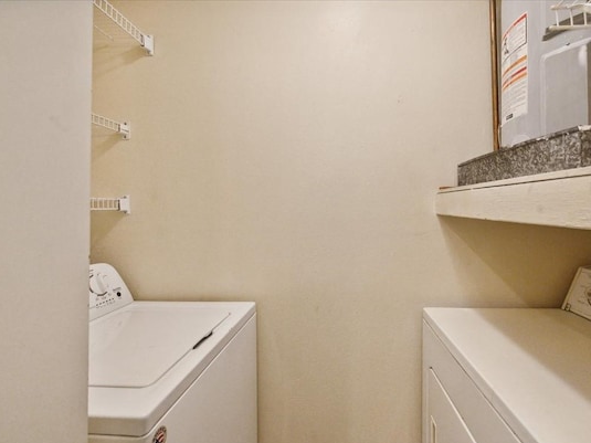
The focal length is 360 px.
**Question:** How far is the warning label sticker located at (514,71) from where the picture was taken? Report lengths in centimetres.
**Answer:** 111.5 centimetres

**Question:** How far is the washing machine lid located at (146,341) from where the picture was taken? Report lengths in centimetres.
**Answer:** 106.2 centimetres

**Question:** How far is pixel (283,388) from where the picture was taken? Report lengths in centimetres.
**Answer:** 147.9 centimetres

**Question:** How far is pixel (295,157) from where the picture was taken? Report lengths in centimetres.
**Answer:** 145.3 centimetres

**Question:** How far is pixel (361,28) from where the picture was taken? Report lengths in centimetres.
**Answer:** 143.0 centimetres

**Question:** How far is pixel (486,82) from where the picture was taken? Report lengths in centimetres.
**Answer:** 141.9 centimetres

